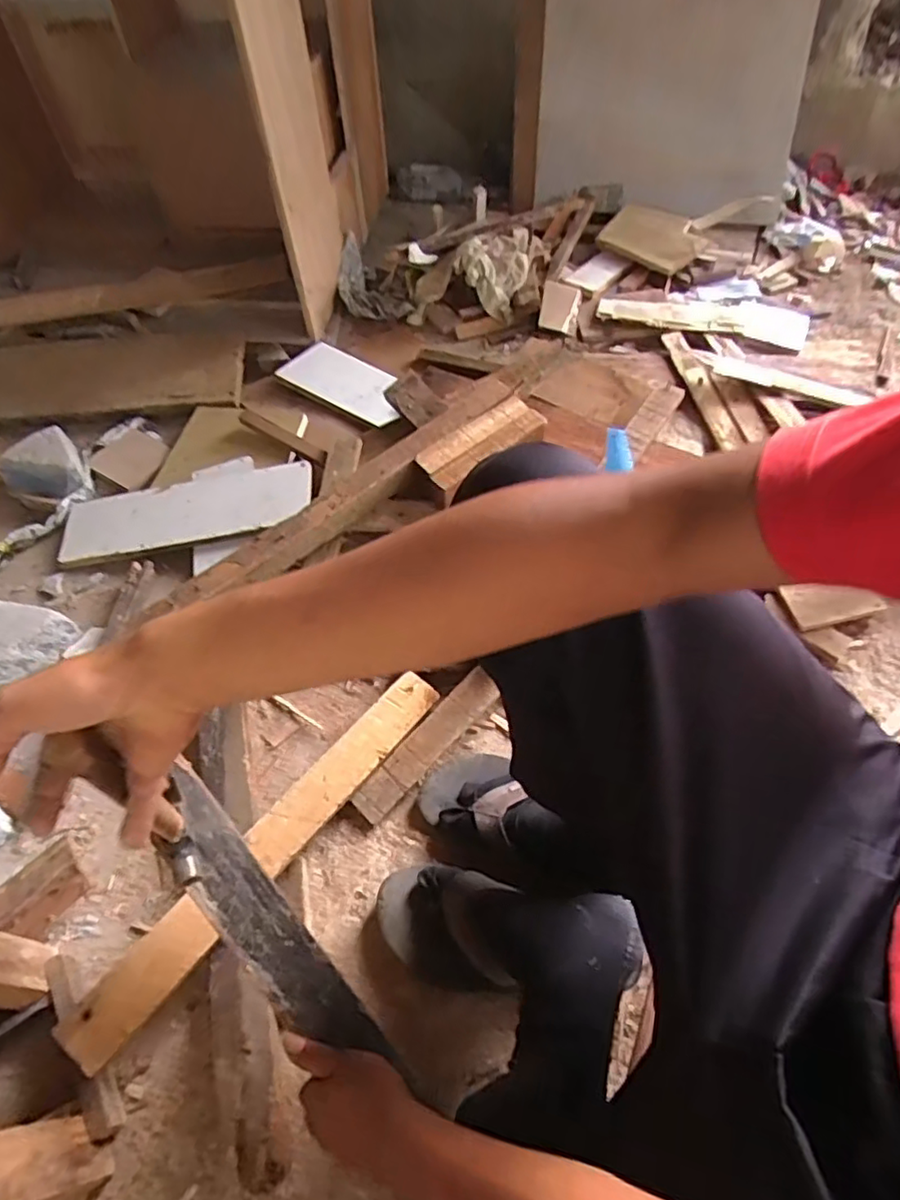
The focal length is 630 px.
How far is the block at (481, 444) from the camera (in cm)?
95.4
